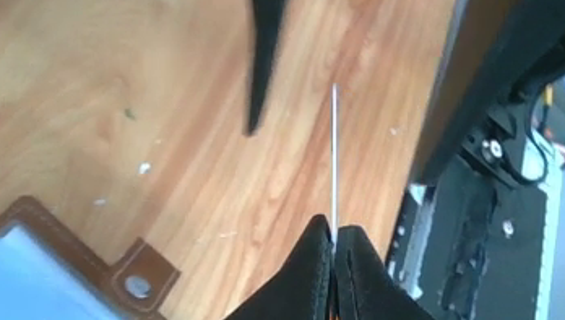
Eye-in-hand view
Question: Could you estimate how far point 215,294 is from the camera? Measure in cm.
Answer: Roughly 31.5 cm

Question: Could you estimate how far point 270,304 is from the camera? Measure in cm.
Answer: Roughly 9.4 cm

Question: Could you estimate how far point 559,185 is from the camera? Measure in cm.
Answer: Roughly 50.1 cm

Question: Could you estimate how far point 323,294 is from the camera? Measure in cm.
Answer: Roughly 9.9 cm

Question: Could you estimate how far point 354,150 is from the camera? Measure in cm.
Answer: Roughly 39.6 cm

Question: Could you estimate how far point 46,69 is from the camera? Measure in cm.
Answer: Roughly 30.6 cm

